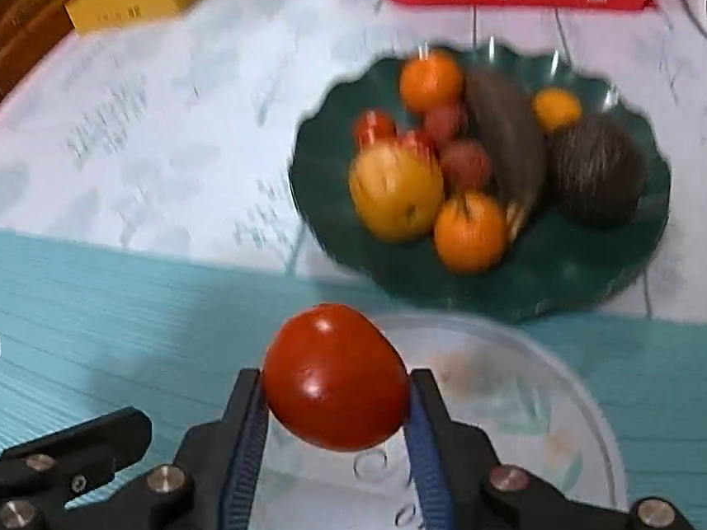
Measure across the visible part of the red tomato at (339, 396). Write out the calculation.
True span ≈ 3.6 cm
Opposite edges: (316, 307), (355, 453)
Span in the image = sqrt((355 - 316)^2 + (453 - 307)^2) = 151 px
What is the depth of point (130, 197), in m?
0.358
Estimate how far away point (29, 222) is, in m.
0.366
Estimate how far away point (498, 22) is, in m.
0.428
